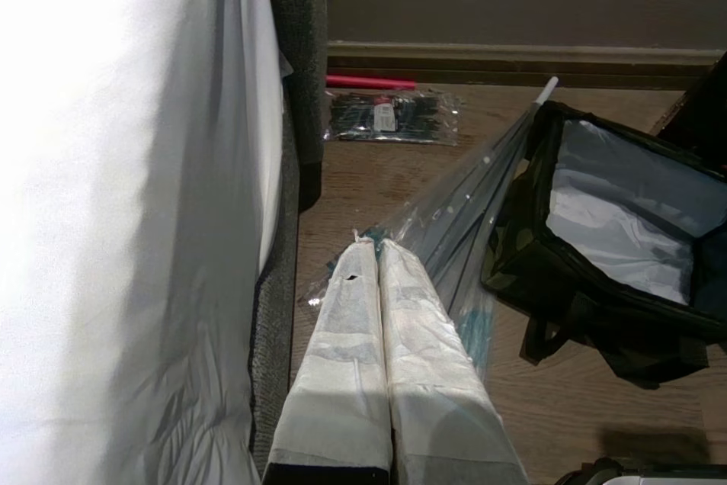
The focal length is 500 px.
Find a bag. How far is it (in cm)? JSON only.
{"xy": [642, 245], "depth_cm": 74.6}
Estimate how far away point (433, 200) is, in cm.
74.2
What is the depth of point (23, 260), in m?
0.164
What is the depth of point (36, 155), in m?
0.172
